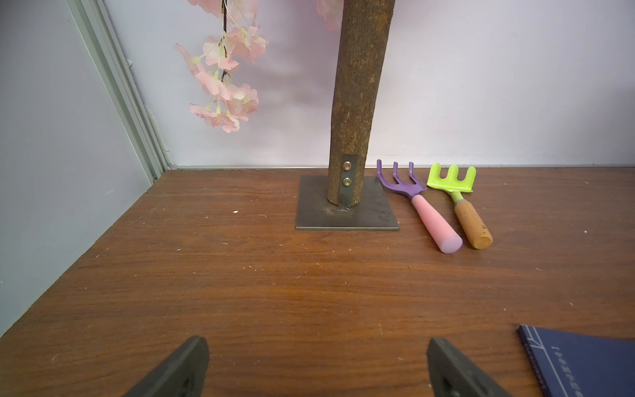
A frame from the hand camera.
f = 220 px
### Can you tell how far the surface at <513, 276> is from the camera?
roughly 24.6 cm

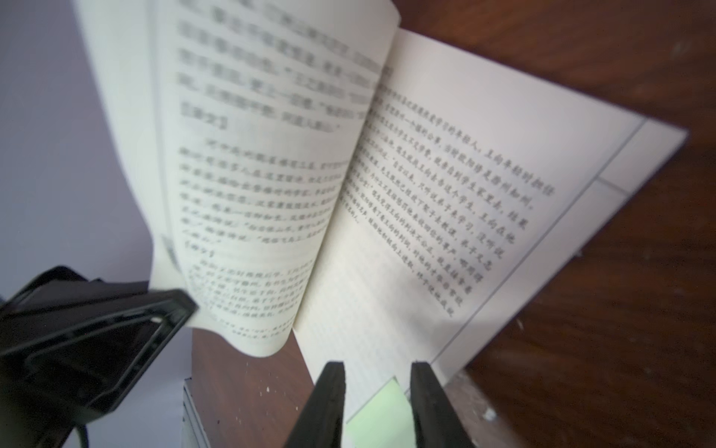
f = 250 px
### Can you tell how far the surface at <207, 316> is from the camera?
roughly 16.0 cm

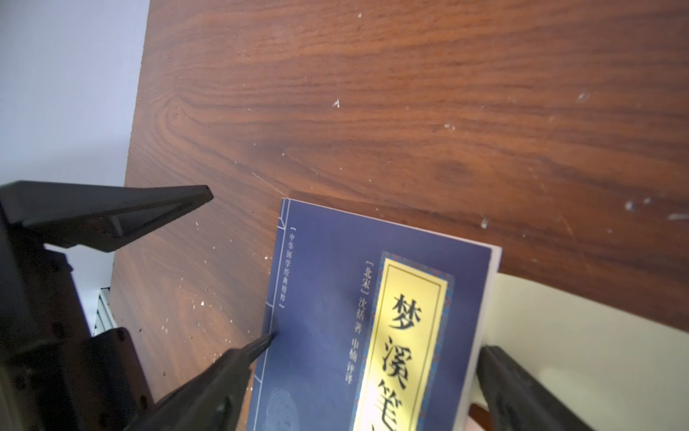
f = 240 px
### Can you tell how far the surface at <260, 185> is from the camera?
roughly 19.0 cm

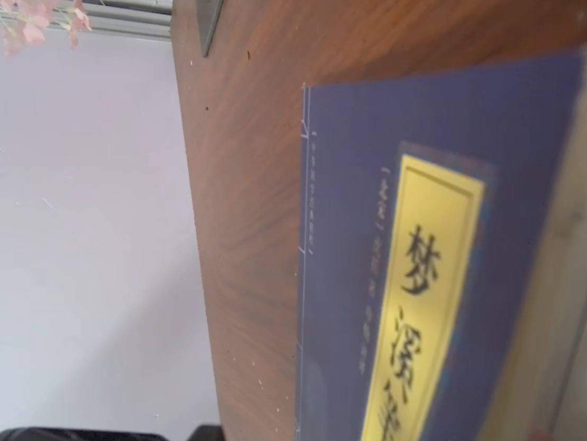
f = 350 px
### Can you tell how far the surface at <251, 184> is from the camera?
roughly 26.7 cm

